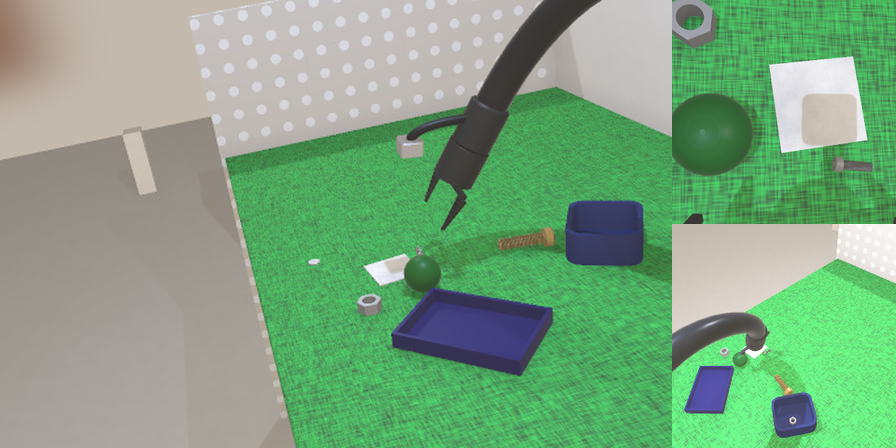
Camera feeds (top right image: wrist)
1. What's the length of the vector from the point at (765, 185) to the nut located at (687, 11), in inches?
6.1 in
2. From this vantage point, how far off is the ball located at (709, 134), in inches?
5.8 in
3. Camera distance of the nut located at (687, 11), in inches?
8.1 in
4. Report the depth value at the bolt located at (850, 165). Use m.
0.199 m
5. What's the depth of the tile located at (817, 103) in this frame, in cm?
21.2 cm
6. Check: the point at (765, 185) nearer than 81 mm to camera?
No
